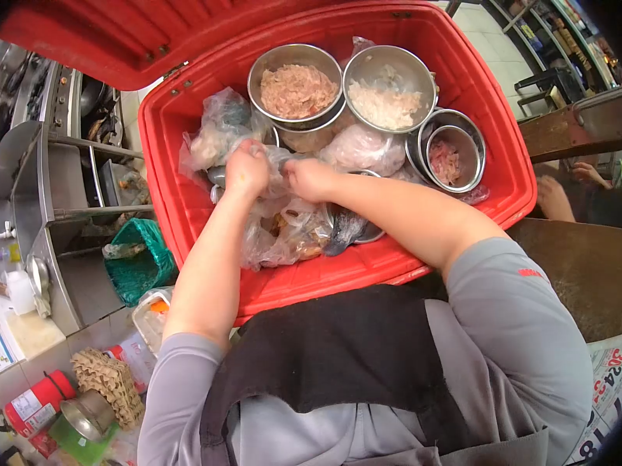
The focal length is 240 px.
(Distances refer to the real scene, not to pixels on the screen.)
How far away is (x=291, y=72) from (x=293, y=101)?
6.4cm

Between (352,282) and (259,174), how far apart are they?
0.220 metres

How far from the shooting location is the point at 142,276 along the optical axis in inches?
39.48

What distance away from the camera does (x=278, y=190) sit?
0.453 metres

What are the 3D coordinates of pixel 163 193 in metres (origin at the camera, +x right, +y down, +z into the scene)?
(-0.247, -0.068, 0.343)

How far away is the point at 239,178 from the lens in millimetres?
346

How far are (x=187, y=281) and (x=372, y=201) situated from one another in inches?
11.07

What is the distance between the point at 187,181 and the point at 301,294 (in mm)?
291

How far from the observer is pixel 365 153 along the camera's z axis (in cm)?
43.5

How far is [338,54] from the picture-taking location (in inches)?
15.40

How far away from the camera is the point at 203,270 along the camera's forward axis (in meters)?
0.295

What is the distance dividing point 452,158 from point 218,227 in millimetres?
465

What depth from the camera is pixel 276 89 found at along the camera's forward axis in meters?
0.393

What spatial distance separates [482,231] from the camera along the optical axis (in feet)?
0.694

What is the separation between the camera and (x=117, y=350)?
0.668 meters

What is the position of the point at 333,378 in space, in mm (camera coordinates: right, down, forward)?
(19, 114, 162)

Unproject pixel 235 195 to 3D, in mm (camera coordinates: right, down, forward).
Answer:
(-110, -56, 335)
